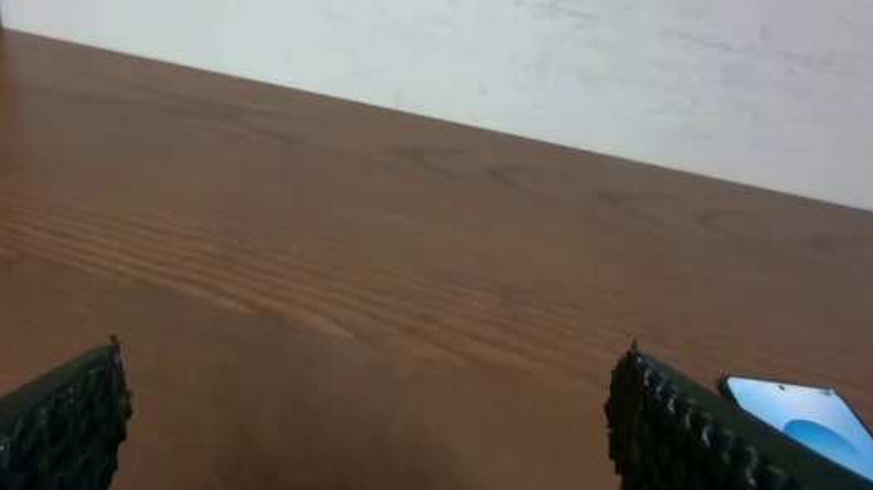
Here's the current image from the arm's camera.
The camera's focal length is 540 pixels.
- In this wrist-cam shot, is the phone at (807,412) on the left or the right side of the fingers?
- Right
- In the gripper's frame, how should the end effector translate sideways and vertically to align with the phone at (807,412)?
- Right by 10.0 in, then down by 7.2 in
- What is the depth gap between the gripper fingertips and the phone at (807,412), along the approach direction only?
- About 6.1 in
